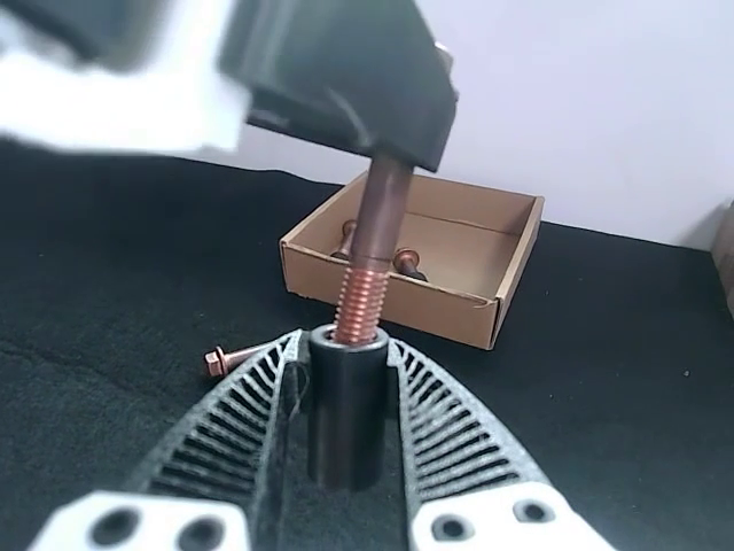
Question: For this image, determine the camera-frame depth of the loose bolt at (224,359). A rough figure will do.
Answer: It's about 30 cm away.

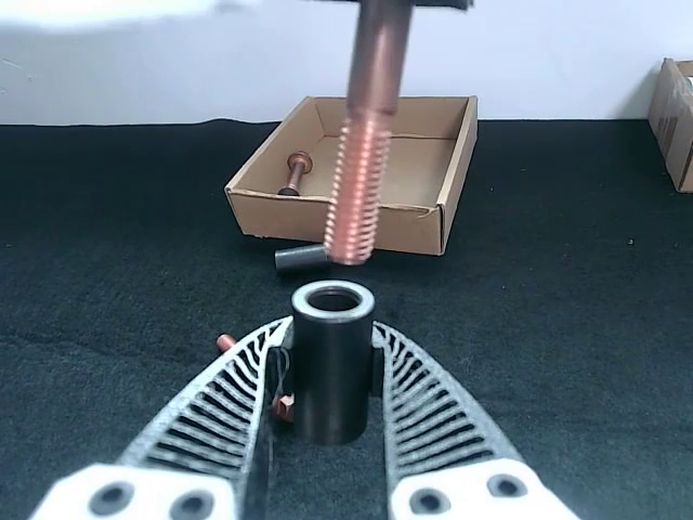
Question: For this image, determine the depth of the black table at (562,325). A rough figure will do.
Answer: It's about 27 cm away.

